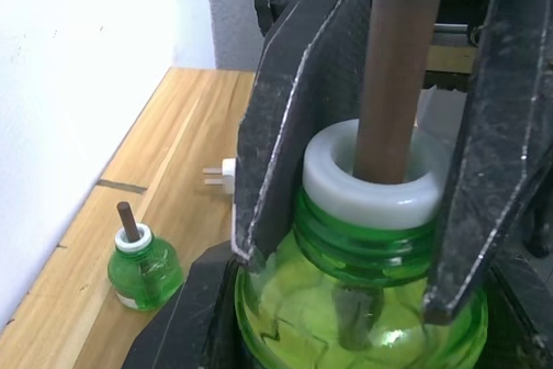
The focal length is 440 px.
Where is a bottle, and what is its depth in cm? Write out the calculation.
Position in the image: (144, 271)
Edges: (111, 282), (175, 250)
Apparent size = sqrt((175 - 111)^2 + (282 - 250)^2) = 72 px
Actual size ≈ 4.3 cm
Depth = focal length * actual size / apparent size = 440 * 4.3 / 72 = 26.3 cm
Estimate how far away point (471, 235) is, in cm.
6.0
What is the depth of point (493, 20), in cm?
6.8
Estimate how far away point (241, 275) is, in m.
0.07
